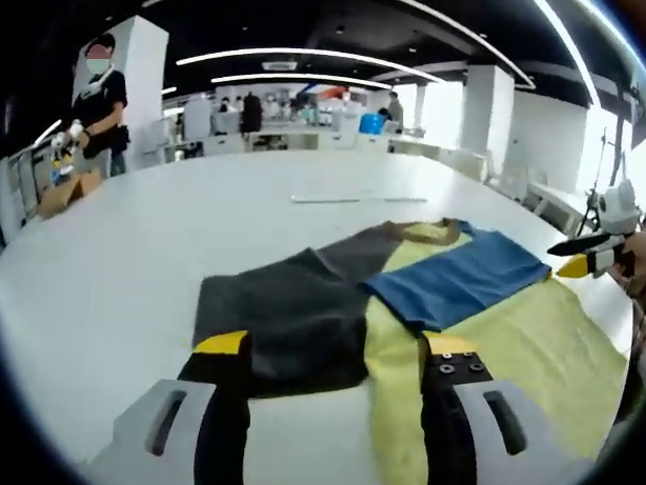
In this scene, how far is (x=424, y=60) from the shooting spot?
3595mm

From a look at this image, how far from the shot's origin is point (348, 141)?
7.124 ft

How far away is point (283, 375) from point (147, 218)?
1.341 feet

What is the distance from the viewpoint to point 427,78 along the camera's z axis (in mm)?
4249

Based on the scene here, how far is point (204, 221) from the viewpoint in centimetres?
33.2

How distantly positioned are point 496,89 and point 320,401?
4.766m

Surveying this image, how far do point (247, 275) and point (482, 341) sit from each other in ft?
0.788

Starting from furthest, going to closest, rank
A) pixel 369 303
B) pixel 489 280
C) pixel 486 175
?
pixel 486 175, pixel 489 280, pixel 369 303

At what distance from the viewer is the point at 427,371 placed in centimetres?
7.5

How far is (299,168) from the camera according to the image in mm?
628

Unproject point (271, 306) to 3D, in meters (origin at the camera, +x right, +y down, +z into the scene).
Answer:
(-0.045, 0.056, 0.187)

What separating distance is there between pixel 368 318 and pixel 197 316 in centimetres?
14.9

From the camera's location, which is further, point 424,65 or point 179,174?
point 424,65

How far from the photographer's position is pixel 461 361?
7.1 centimetres

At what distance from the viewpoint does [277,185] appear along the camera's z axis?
1.595 ft

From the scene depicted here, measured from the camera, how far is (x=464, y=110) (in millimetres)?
3234

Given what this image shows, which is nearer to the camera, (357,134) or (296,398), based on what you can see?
(296,398)

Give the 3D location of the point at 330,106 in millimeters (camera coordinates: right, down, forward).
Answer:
(167, -3419, 4902)

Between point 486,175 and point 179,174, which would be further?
point 486,175

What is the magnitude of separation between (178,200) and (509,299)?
1.994 feet

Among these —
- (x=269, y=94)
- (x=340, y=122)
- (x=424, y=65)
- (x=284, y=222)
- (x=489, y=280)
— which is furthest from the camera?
(x=269, y=94)

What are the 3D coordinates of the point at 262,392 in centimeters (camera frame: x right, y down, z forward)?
(-4.2, 10.1, 12.2)

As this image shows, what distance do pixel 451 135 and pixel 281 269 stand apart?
18.114ft
